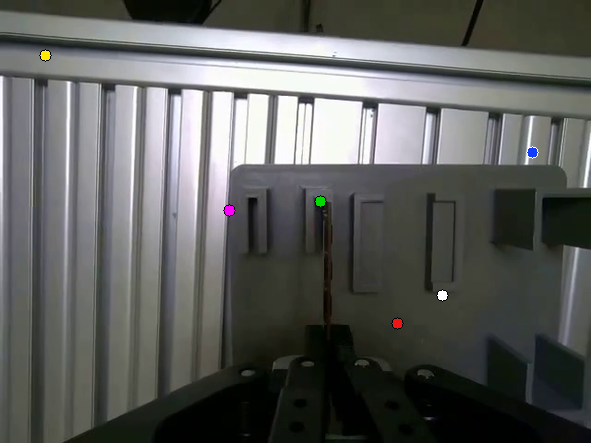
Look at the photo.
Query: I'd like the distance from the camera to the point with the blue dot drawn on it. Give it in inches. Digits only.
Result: 8.9
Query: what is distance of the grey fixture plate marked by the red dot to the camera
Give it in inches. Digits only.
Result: 8.8
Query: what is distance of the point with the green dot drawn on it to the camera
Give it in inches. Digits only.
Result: 8.1
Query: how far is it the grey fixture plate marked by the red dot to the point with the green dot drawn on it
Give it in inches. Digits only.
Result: 3.5
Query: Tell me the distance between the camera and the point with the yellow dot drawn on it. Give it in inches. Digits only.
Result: 8.4
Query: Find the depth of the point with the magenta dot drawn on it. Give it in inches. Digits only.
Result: 8.7
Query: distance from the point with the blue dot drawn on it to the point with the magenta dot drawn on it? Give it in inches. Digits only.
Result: 7.5
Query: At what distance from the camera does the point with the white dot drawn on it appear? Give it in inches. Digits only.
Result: 8.8
